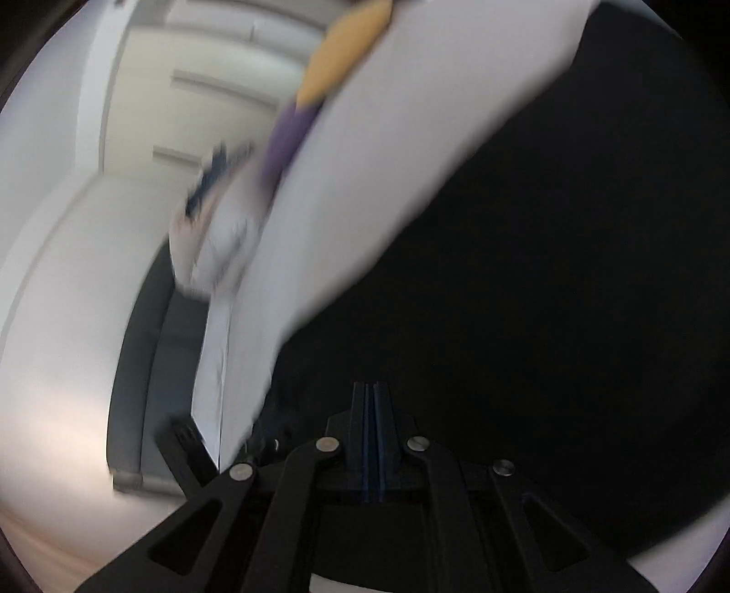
Query: what is distance of point (x=158, y=370) to the camera
Result: approx. 1.334 meters
Query: what is distance of point (x=190, y=260) to the camera
Result: approx. 1.025 meters
Query: what is distance of point (x=408, y=88) to the camera
Result: approx. 0.258 meters
Query: what is distance of point (x=223, y=389) to the camera
Result: approx. 1.030 meters
Query: what is distance of point (x=240, y=115) to the camera
Result: approx. 1.781 meters
Query: what is distance of point (x=278, y=222) to the camera
Result: approx. 0.731 meters
Query: From this vantage point, how far off is point (x=231, y=263)?
Result: approx. 1.097 meters
